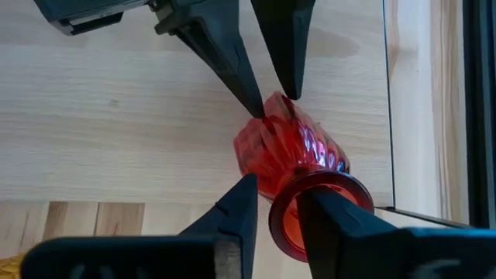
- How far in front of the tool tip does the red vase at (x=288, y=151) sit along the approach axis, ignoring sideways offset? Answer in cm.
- 1.6 centimetres.
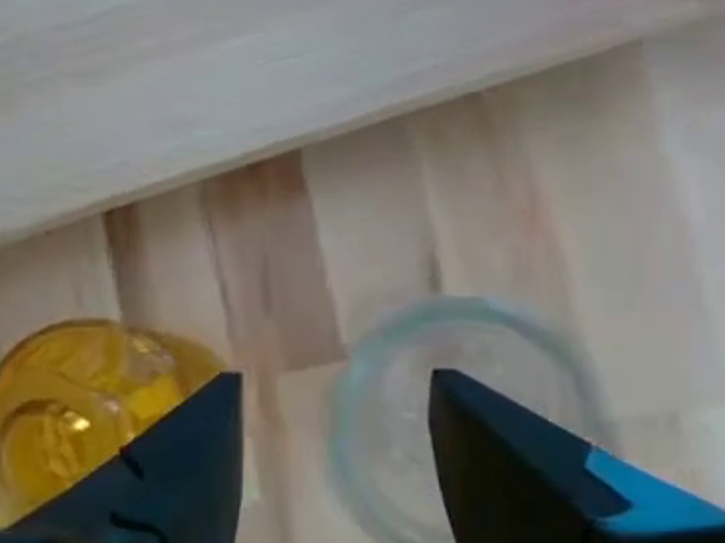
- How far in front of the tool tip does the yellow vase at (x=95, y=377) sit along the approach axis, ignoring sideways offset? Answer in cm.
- 6.4 centimetres.
